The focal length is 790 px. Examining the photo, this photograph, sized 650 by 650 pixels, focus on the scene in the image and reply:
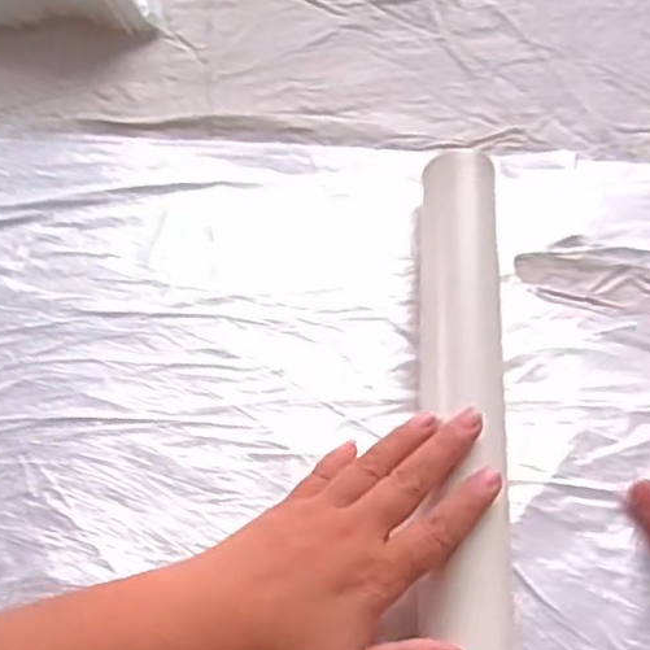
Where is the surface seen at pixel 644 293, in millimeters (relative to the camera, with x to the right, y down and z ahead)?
(167, -14, 468)

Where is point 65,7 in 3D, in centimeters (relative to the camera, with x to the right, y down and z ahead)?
(-17.3, -20.9, 51.9)

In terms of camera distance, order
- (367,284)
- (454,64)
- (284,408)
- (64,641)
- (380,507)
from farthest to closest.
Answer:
1. (454,64)
2. (367,284)
3. (284,408)
4. (380,507)
5. (64,641)

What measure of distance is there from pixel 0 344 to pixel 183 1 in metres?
0.282

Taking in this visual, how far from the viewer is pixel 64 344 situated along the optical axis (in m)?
0.416

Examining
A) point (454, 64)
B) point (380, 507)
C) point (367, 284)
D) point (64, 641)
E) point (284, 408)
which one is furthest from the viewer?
point (454, 64)

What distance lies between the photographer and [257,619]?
0.296 metres

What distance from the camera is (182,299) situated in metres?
0.436

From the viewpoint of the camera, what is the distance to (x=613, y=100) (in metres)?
0.538

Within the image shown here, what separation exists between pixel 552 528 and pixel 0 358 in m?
0.292

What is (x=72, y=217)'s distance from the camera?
0.460 meters

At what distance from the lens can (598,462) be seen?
1.356ft

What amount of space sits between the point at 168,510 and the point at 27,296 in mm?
149

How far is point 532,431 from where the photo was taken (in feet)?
1.371

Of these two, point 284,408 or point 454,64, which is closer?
point 284,408

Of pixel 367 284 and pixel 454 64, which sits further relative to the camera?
pixel 454 64

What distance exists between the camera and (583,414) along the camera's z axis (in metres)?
0.427

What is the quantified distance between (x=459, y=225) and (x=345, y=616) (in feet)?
0.722

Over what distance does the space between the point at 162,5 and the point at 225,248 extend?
0.664 feet

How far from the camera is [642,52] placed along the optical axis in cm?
56.2

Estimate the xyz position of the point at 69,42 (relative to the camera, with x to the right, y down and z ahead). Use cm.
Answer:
(-17.2, -18.7, 52.2)

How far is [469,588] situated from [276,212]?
0.238 m

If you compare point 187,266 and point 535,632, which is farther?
point 187,266
